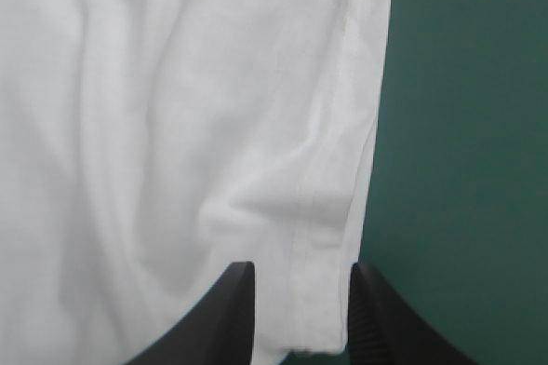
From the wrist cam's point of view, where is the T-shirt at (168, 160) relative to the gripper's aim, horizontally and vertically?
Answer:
5.7 cm left; 0.8 cm up
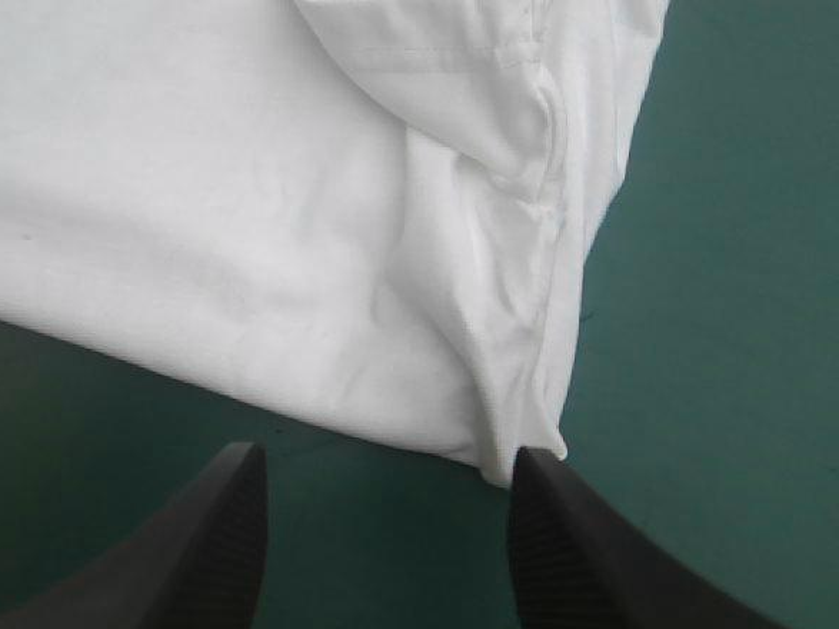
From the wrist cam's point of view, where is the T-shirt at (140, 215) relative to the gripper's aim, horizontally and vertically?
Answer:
8.4 cm left; 1.8 cm up
